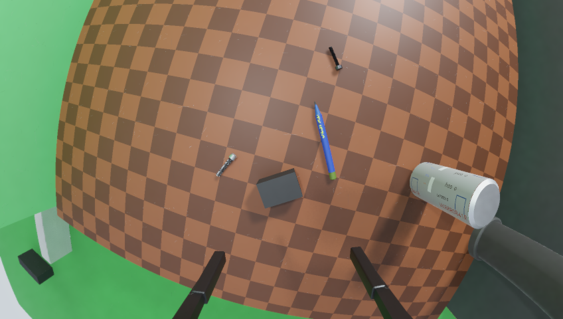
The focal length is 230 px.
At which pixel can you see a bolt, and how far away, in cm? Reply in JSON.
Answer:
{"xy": [226, 164], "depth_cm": 28.7}

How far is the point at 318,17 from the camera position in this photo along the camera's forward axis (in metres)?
0.267

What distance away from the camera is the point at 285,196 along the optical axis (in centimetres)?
26.8

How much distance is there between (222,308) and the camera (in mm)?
1288

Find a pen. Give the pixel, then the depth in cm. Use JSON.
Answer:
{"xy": [324, 143], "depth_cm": 28.0}

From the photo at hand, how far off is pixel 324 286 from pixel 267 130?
9.96 inches

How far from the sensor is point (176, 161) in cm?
29.5

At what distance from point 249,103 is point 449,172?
261mm

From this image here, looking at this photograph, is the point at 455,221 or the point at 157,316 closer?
the point at 455,221

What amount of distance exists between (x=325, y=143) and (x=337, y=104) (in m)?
0.055

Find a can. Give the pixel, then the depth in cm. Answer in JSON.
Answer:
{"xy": [457, 193], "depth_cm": 18.5}

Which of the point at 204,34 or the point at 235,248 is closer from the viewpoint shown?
the point at 204,34

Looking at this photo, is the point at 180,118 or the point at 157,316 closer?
the point at 180,118

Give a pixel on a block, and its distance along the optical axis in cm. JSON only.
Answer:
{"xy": [279, 188], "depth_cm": 26.7}

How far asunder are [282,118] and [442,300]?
475mm

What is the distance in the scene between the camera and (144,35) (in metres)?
0.273

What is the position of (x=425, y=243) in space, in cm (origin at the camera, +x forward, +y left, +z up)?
(30.4, -23.5, -13.8)

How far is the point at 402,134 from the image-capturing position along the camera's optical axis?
0.933ft

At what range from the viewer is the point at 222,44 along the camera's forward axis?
0.274 meters

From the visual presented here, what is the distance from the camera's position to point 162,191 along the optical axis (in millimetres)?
301

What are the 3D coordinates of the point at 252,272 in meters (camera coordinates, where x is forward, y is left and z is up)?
(0.314, 0.044, -0.171)
